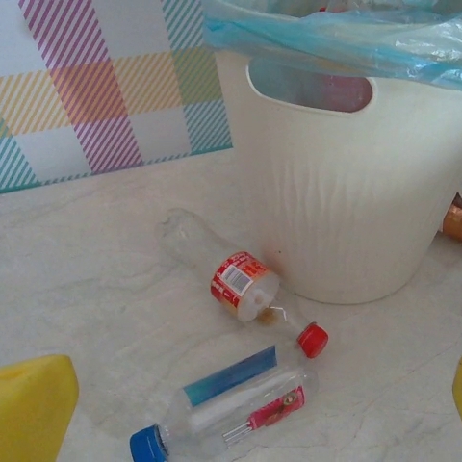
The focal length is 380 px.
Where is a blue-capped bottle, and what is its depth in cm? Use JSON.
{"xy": [246, 397], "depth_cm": 32.3}
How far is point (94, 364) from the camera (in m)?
0.391
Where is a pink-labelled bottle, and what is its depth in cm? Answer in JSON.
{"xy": [244, 286], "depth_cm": 38.0}
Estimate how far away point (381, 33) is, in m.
0.202
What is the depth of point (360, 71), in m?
0.212
